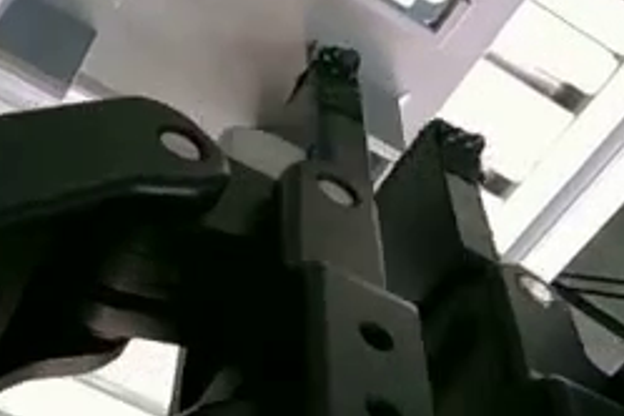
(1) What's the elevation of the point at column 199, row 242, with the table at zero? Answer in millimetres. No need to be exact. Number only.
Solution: 206
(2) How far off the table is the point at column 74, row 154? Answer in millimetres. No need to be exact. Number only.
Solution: 208
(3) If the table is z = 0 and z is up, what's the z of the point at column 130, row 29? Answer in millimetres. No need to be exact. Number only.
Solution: 0
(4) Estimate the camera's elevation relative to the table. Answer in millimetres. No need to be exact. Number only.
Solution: 296
